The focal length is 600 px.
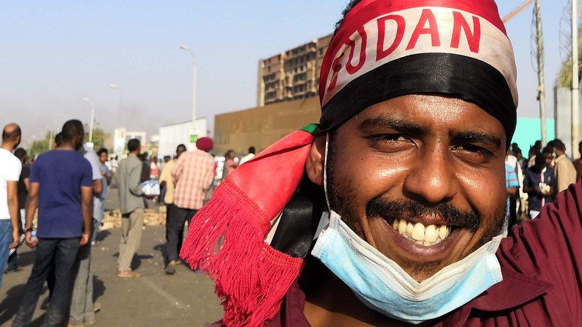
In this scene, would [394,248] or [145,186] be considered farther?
[145,186]

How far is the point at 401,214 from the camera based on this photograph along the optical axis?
1.62 metres

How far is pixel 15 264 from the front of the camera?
8.96m

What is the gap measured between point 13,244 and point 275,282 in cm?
498

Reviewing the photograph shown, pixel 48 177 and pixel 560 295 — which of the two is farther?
pixel 48 177

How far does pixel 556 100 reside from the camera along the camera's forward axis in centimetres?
1574

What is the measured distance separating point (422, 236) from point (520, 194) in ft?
35.4

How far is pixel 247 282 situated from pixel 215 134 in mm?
48787

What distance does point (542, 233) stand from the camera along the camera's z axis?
1.78 metres

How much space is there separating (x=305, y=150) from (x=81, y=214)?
14.1ft

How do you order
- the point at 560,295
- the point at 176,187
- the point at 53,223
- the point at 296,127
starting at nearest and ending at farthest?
the point at 560,295 < the point at 53,223 < the point at 176,187 < the point at 296,127

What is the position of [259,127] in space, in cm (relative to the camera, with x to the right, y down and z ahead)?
(-216, -247, 4125)

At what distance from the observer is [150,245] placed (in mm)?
11781

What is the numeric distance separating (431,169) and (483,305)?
417mm

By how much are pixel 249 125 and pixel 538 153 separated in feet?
113

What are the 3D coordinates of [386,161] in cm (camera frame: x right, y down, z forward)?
(26, -1, 165)

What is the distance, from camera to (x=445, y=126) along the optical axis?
1.59 m

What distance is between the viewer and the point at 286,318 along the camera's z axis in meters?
1.80

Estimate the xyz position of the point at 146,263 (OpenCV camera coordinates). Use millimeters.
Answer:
(-2358, 1633, 9734)

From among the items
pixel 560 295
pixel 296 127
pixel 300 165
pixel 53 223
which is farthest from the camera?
pixel 296 127

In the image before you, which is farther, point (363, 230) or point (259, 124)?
point (259, 124)

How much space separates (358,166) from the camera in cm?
168

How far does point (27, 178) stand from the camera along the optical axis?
29.5 feet
